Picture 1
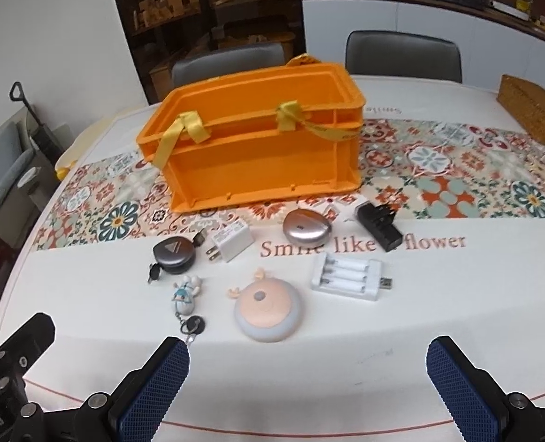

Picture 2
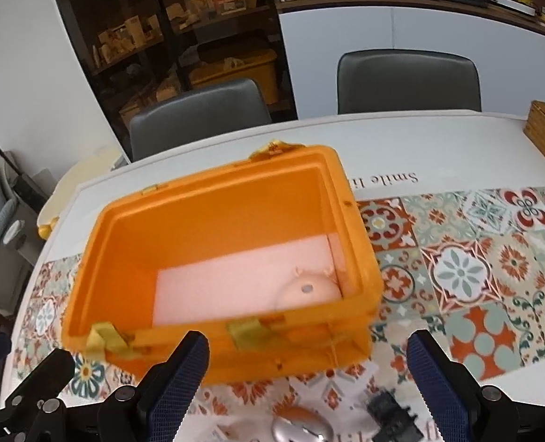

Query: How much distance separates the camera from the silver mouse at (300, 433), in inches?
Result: ~8.4 inches
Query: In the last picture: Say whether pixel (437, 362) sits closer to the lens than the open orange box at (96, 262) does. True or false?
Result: true
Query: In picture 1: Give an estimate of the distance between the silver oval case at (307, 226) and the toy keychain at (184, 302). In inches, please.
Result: ~6.7 inches
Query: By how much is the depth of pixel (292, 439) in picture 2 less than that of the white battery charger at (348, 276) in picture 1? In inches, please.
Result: 4.1 inches
